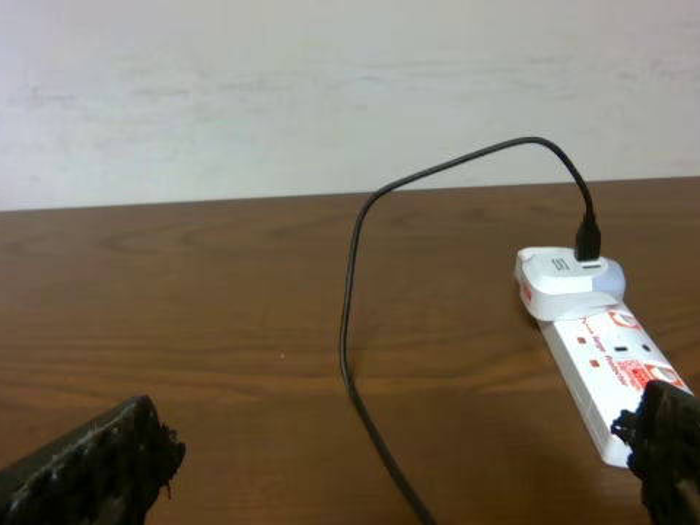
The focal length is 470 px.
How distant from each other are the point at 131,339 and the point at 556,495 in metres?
0.336

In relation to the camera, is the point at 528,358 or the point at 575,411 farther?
the point at 528,358

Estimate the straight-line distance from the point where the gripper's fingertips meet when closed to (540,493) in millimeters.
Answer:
201

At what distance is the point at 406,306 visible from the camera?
0.401 meters

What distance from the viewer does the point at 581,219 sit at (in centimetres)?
50.4

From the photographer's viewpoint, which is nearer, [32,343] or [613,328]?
[613,328]

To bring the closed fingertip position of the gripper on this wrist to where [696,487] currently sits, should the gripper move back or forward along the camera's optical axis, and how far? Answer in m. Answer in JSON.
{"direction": "back", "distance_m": 0.018}

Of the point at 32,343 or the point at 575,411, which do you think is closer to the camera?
the point at 575,411

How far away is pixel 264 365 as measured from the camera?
1.181 ft

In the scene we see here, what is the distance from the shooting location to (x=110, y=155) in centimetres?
62.5

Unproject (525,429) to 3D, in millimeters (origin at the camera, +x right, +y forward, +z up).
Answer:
(108, 283, -103)

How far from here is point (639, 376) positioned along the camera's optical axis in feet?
0.907

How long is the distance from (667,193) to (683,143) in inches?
3.23

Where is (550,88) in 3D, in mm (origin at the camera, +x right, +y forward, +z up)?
(241, 548, 209)

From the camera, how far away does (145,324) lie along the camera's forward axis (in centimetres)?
42.1

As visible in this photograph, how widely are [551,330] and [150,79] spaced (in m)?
0.521

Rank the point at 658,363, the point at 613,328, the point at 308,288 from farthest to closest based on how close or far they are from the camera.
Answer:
1. the point at 308,288
2. the point at 613,328
3. the point at 658,363

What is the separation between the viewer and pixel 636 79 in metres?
0.536

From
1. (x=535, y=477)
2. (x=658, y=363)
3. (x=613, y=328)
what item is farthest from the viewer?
(x=613, y=328)

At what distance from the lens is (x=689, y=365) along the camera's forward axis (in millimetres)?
314

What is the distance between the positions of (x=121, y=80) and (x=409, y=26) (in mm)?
342

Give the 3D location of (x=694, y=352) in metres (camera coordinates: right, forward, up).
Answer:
(0.251, 0.324, -0.066)

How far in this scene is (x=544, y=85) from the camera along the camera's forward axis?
1.795 feet

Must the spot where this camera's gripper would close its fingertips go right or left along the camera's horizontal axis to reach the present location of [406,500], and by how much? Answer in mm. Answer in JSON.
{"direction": "right", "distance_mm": 23}

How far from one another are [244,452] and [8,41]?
21.84 inches

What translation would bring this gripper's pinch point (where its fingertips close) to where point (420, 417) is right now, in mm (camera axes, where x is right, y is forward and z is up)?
(39, 207, -65)

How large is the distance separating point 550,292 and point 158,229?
1.486 feet
